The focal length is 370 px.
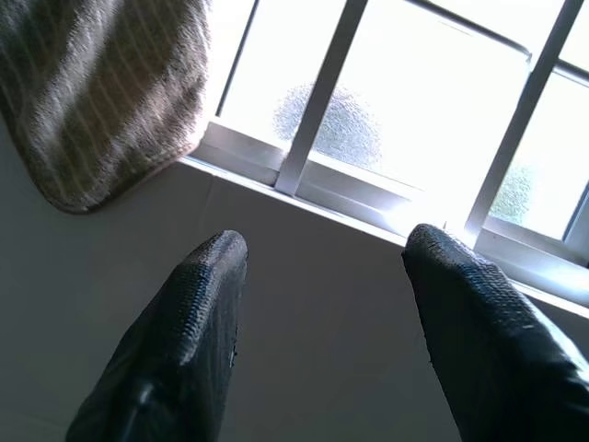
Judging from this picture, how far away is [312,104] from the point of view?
1.087 feet

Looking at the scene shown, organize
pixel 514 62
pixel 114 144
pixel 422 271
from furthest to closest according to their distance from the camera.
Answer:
pixel 514 62
pixel 114 144
pixel 422 271

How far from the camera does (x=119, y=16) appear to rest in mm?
272

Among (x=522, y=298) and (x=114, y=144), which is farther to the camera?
(x=114, y=144)

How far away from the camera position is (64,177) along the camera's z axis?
0.26m

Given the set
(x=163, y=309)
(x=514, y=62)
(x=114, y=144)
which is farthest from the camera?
(x=514, y=62)

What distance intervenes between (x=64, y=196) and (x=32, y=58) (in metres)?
0.09

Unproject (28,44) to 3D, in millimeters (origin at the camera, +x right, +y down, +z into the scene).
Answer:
(-178, -116, 250)

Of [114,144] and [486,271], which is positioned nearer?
[486,271]

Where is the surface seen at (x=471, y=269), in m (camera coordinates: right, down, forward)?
(0.034, 0.010, 0.071)

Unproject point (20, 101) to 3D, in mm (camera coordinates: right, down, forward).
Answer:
(-183, -78, 249)

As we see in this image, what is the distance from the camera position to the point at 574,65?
35.8cm

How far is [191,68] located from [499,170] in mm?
288

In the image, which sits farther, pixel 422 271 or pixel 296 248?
pixel 296 248

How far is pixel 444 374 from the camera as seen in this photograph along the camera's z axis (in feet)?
0.25

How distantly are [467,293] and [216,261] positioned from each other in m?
0.05

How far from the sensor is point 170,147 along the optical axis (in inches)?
10.66

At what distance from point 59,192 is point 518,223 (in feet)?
1.46

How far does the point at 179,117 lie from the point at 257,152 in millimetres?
98

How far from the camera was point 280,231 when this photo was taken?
0.29 metres

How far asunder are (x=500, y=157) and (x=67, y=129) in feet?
1.19

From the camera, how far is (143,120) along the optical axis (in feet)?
0.87

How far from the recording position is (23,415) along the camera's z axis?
11.83 inches
